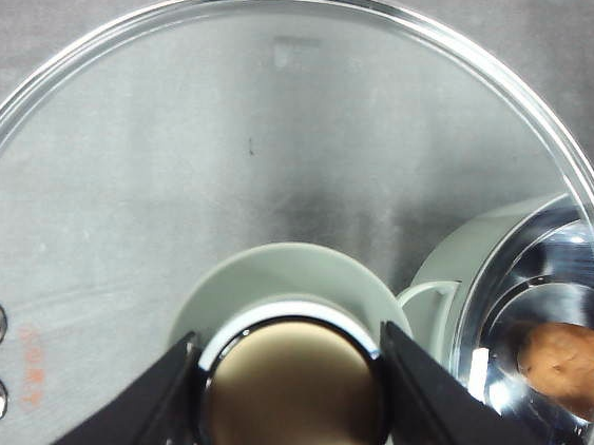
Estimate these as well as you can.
### Measure the straight-line distance from point column 118, row 216 to point column 468, row 355. Use m.
0.296 m

### Measure the straight-line distance from point column 81, row 96 to point column 136, row 72. Use m.
0.052 m

### Measure the straight-line distance from point column 563, row 320 to point column 423, row 71. Use m.
0.243 m

### Point column 423, row 71 or point column 468, row 355, which one's closer?
point column 468, row 355

### Give me the range from the camera to point column 118, row 216. Use m.
0.409 m

### quick q: point column 563, row 320 farther from cam than point column 81, row 96? Reply YES or NO.
NO

### What's the distance from my viewpoint to point column 98, row 258, in m?
0.402 m

